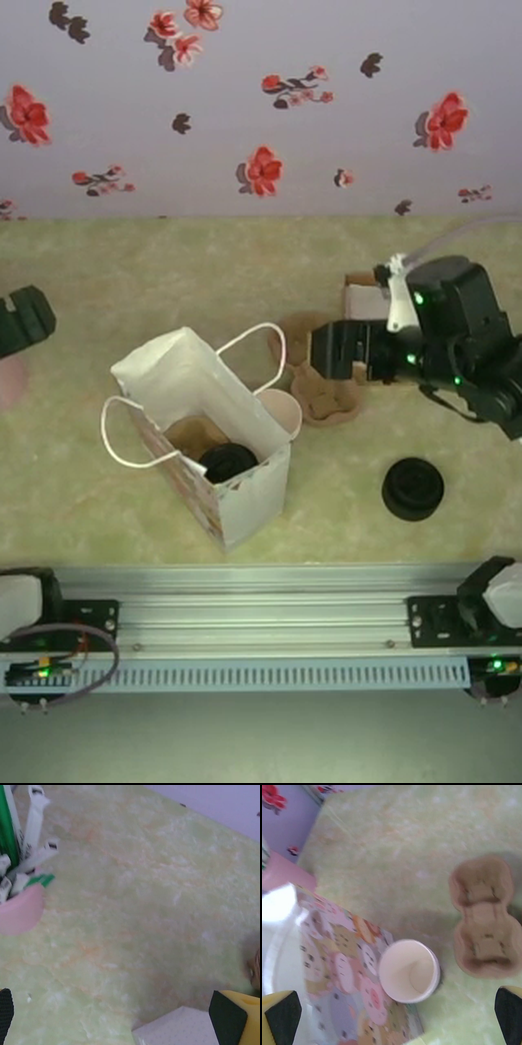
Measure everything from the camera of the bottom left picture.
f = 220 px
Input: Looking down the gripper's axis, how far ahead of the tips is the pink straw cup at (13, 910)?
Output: 15.6 cm
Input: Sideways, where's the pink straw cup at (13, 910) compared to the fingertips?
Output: left: 11.5 cm
